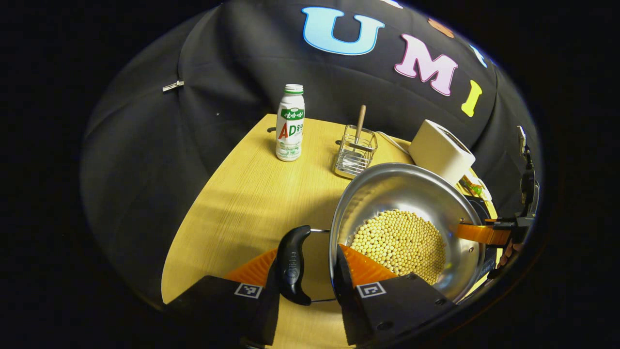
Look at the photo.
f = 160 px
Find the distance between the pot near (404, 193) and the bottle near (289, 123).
about 10.1 inches
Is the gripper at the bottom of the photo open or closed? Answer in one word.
Open
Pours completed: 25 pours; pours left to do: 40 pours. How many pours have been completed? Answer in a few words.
25 pours
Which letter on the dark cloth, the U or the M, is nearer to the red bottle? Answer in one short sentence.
The bottle is not red but white and green, and the U is nearer to it.
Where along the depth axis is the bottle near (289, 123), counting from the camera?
about 11.6 inches
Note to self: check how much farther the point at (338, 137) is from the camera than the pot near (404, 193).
about 11.7 inches
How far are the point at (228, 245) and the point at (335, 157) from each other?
about 13.8 inches
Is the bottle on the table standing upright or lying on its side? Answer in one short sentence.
The bottle is standing upright.
